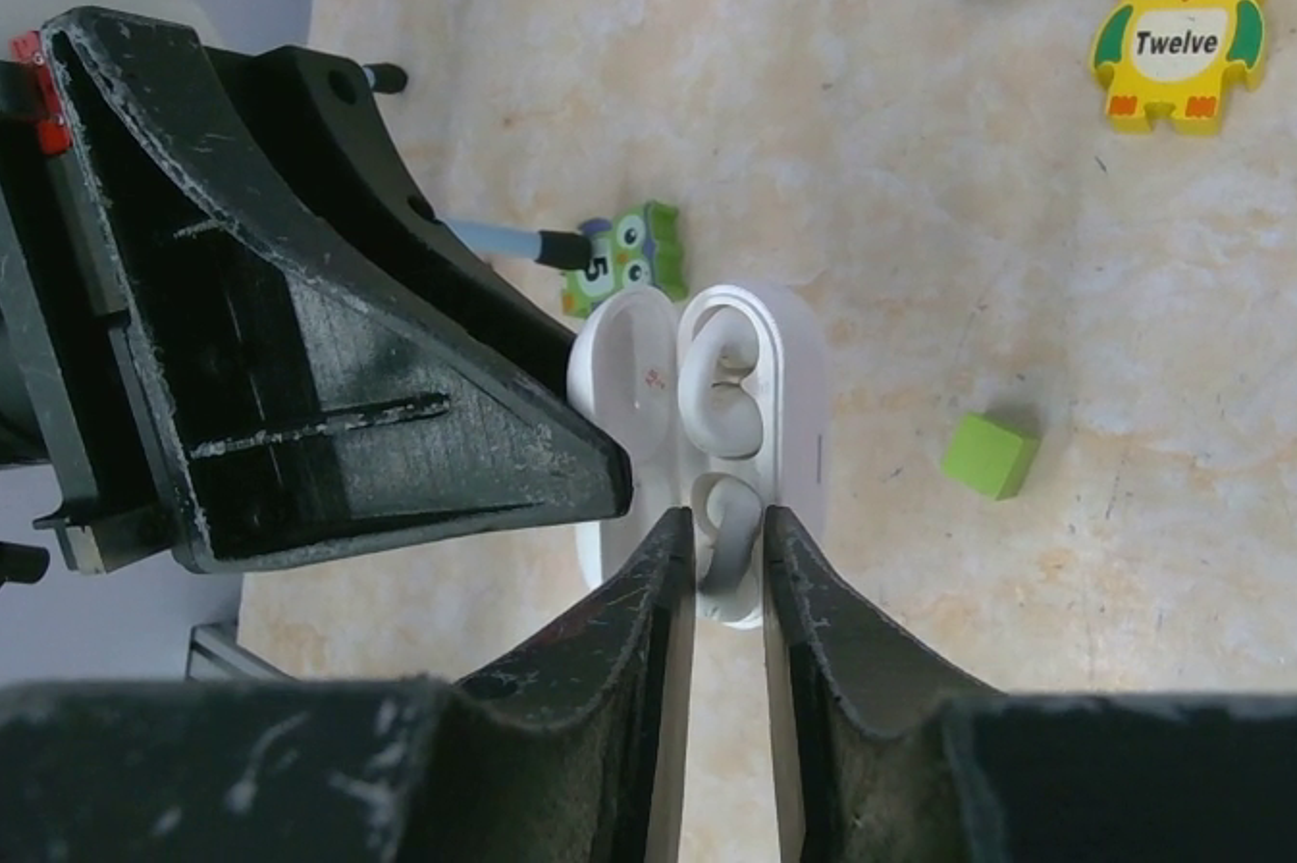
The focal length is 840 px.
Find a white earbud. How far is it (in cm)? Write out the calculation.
Location: (719, 411)
Opposite edges: (715, 313), (723, 457)
Span in pixels = sqrt((723 - 715)**2 + (457 - 313)**2) = 144 px
Physical span ~ 2.6 cm
Distance = focal length * physical span / span in pixels = 840 * 2.6 / 144 = 15.2 cm
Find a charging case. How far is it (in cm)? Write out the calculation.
Location: (646, 347)
Opposite edges: (699, 295), (699, 613)
Span in pixels = 613 - 295 = 318 px
Physical span ~ 5.9 cm
Distance = focal length * physical span / span in pixels = 840 * 5.9 / 318 = 15.6 cm
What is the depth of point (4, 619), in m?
0.572
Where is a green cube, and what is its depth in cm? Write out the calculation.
Location: (987, 459)
Opposite edges: (950, 443), (1025, 473)
Span in pixels = sqrt((1025 - 950)**2 + (473 - 443)**2) = 81 px
Physical span ~ 2.9 cm
Distance = focal length * physical span / span in pixels = 840 * 2.9 / 81 = 30.1 cm
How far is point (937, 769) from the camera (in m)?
0.035
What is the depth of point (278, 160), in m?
0.176
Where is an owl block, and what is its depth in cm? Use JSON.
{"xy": [1180, 43], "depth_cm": 28.2}
